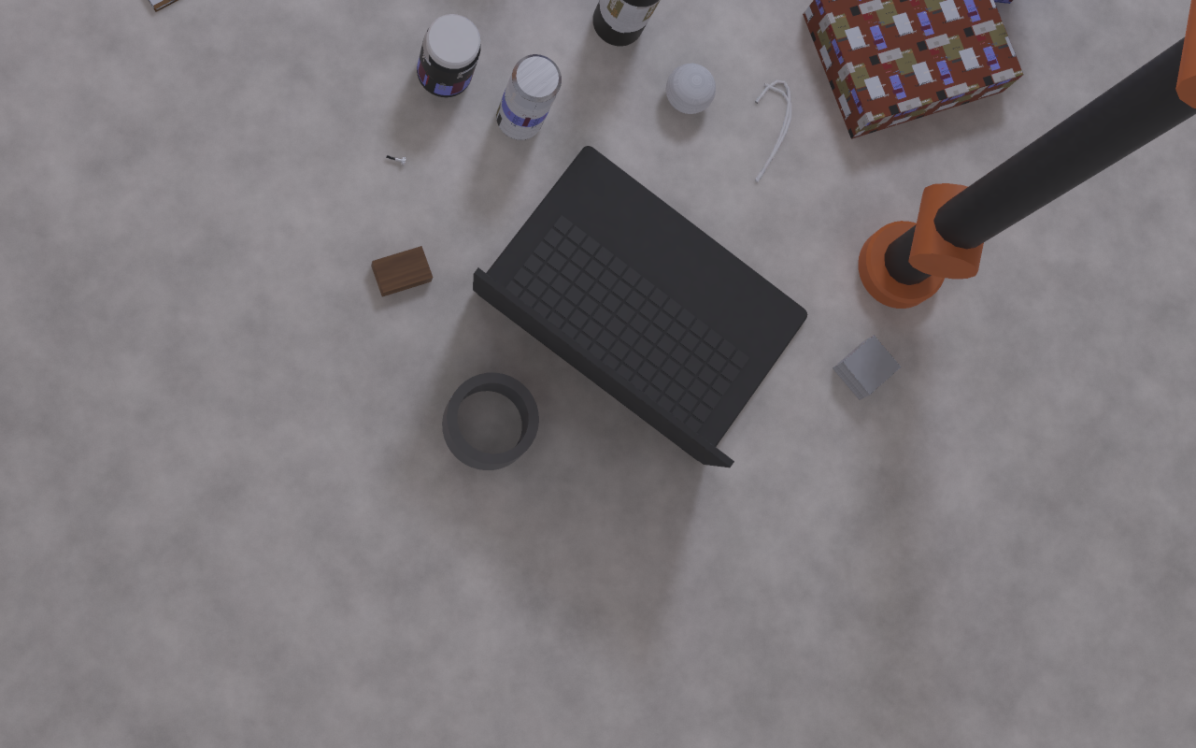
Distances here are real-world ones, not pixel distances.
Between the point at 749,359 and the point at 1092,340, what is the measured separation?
0.423 m

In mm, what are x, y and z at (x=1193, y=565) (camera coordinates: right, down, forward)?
(689, 221, 2011)

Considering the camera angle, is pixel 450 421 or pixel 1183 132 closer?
pixel 450 421

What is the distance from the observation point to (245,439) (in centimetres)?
183.4

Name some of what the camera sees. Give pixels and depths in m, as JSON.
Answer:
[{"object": "can", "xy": [528, 96], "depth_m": 1.824}, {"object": "block", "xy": [402, 271], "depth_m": 1.879}]

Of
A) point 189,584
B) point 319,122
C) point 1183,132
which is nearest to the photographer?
point 189,584

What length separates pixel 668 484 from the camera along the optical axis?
1.911 metres

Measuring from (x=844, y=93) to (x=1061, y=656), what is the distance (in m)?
0.687

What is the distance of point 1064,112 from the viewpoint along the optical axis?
2.090 m

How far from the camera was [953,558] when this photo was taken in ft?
6.423

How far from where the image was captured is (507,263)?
1912 mm

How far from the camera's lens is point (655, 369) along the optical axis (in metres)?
1.920

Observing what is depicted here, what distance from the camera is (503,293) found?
170.9 centimetres

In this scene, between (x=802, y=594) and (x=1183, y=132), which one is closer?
(x=802, y=594)

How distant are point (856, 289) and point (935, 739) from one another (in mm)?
511

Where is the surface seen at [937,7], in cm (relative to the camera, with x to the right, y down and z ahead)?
(39.4, -42.4, 201.6)

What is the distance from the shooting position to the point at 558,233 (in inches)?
75.90

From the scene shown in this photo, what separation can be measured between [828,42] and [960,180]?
22.7cm
